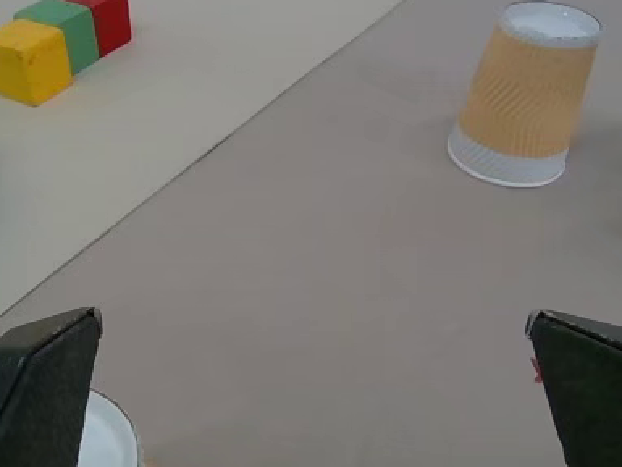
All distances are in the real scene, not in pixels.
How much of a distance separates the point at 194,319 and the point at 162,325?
0.050 feet

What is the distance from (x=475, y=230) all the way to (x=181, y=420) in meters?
0.193

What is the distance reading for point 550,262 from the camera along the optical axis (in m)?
0.341

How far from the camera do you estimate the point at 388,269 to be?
1.077ft

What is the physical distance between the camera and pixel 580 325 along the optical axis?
9.1 cm

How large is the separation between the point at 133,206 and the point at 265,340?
4.79 inches

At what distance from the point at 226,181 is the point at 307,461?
187 mm

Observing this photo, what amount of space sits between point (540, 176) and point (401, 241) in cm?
10.4

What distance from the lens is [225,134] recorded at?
0.416 meters

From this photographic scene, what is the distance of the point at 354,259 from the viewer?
0.333 m

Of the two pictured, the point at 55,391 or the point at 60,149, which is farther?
the point at 60,149

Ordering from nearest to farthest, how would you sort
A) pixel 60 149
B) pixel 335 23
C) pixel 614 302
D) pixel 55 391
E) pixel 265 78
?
1. pixel 55 391
2. pixel 614 302
3. pixel 60 149
4. pixel 265 78
5. pixel 335 23

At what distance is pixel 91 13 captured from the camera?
18.22 inches

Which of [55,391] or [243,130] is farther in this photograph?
[243,130]

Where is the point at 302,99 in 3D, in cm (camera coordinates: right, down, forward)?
(-0.6, -9.3, 45.8)

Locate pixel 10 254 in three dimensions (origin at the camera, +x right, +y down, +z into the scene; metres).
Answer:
(-0.154, 0.011, 0.317)

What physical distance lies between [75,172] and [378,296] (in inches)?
7.72

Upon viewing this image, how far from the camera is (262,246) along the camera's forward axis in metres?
0.335

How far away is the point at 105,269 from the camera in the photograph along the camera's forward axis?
315 millimetres

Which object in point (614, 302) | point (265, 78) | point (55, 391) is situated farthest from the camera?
point (265, 78)

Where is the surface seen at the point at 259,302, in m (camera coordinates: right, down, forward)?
(-0.025, 0.034, 0.304)

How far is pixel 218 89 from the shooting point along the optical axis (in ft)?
1.516
